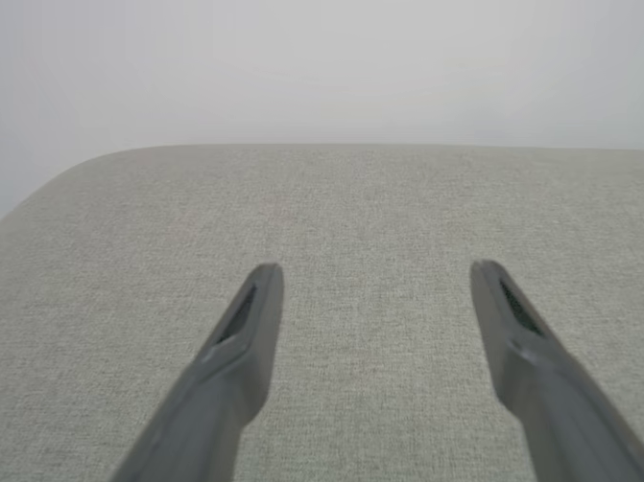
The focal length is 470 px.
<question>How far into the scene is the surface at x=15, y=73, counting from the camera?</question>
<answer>605 mm.</answer>
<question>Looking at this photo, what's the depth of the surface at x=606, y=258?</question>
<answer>292 mm.</answer>
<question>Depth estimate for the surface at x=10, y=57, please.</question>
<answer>594 mm.</answer>
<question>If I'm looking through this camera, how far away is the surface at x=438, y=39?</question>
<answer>543 mm.</answer>
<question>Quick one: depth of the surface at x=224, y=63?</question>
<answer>580 mm.</answer>
